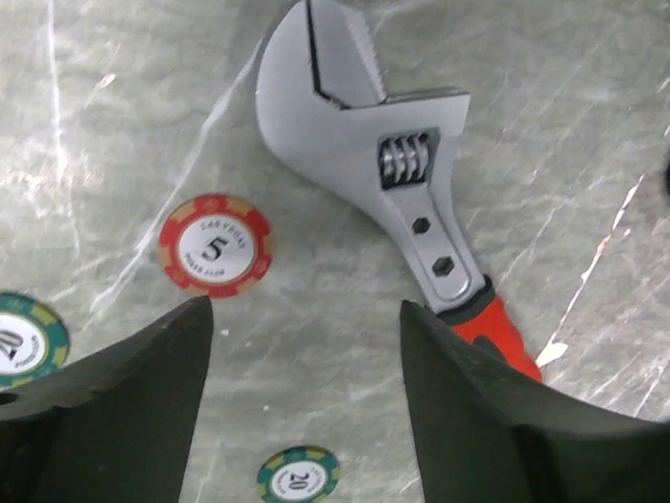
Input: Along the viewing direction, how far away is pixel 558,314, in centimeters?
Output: Somewhere near 23.2 cm.
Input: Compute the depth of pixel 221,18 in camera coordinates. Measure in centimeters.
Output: The camera is 14.8 cm from pixel 221,18.
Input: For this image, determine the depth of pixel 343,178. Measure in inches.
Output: The depth is 6.5 in.
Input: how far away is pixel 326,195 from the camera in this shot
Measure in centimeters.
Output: Maybe 18.0 cm.
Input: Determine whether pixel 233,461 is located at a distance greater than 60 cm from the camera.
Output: No.
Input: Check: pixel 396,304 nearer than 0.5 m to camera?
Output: Yes.
